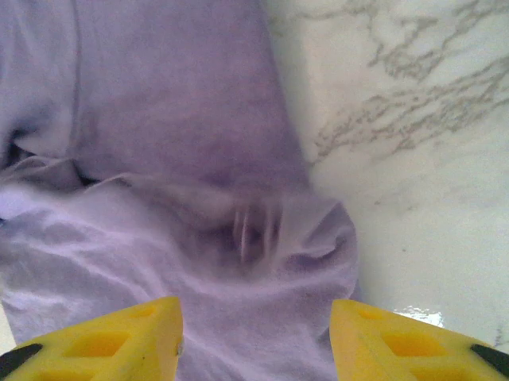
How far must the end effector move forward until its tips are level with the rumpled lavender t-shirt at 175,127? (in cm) 8.0 cm
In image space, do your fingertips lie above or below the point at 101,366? above
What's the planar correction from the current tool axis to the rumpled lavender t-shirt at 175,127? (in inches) 1.6 in to the left; 1.5 in up
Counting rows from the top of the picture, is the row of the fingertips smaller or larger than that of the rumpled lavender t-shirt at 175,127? larger
